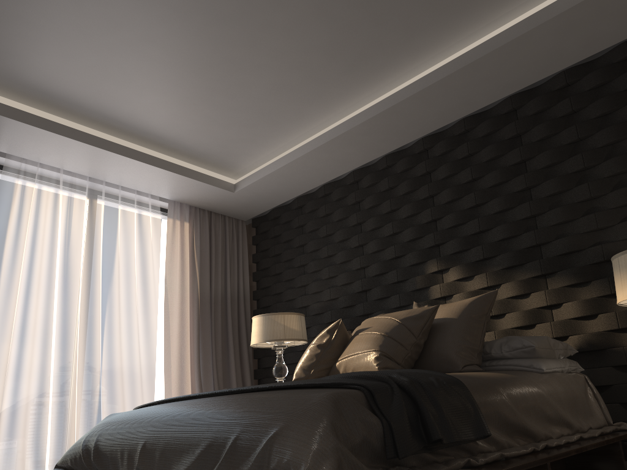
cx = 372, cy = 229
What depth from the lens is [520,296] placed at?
11.6ft

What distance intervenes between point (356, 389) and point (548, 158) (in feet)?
7.57

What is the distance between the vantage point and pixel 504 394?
237 centimetres

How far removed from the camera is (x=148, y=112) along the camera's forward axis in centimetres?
400

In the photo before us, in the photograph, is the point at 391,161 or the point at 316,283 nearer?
the point at 391,161

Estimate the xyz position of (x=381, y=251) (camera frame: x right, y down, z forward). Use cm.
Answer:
(7, 18, 448)

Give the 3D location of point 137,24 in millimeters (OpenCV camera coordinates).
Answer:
(-1351, -1178, 3095)

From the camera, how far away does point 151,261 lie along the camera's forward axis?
4867 mm

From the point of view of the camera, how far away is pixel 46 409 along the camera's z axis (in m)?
3.85

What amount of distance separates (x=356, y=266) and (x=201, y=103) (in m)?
1.80

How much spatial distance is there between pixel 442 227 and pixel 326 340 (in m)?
1.38

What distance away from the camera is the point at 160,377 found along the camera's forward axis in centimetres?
470

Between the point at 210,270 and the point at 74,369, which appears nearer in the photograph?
the point at 74,369

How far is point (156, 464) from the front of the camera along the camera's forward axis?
2032 millimetres

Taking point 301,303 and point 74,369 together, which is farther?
point 301,303

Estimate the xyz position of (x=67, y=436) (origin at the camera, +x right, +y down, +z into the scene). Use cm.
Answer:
(-223, 151, 394)

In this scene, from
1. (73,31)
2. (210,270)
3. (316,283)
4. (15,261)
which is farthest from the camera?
(210,270)

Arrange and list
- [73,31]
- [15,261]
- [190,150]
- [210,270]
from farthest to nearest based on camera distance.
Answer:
[210,270], [190,150], [15,261], [73,31]

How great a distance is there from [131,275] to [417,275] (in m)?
2.50

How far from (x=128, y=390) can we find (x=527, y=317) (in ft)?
10.7

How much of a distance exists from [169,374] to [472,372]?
313 cm

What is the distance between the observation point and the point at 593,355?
3.15 m

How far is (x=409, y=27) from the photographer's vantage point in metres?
3.30
